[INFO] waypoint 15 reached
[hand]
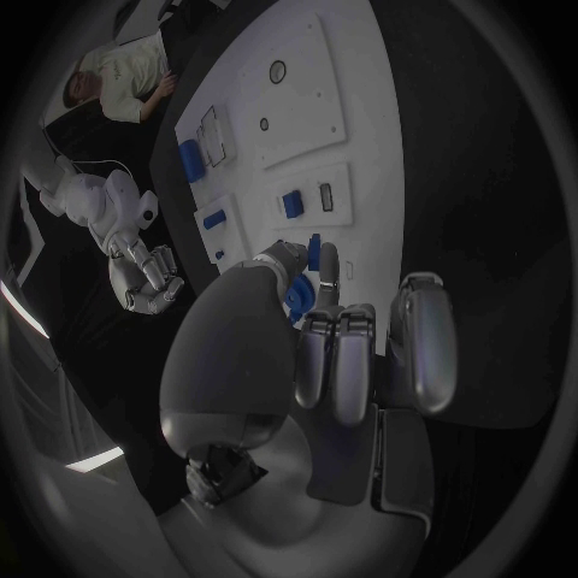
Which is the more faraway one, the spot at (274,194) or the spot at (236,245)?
the spot at (236,245)
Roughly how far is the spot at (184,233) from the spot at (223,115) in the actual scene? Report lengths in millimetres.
361 millimetres
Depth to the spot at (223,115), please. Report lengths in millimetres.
167 millimetres
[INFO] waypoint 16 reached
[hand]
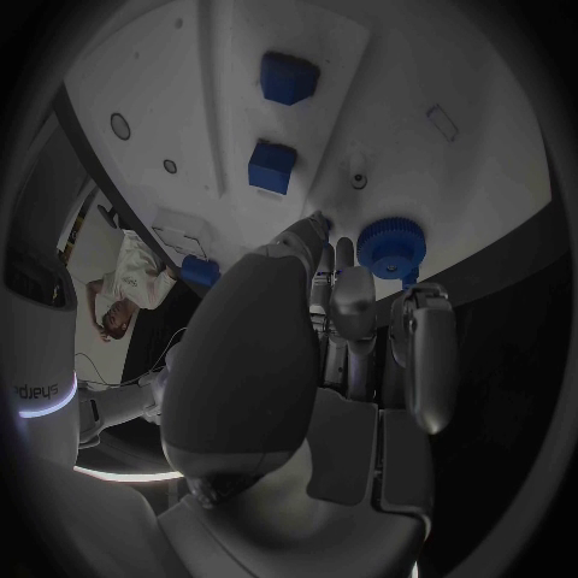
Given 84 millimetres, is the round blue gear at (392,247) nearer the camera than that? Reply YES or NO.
NO
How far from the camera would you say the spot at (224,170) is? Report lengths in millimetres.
102 millimetres
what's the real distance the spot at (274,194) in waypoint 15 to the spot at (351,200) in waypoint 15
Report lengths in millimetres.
93 millimetres
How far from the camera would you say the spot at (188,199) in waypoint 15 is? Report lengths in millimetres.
339 millimetres
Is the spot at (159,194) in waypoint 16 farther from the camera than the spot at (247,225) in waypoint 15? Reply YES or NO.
NO
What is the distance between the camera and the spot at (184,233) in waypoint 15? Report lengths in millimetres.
435 millimetres
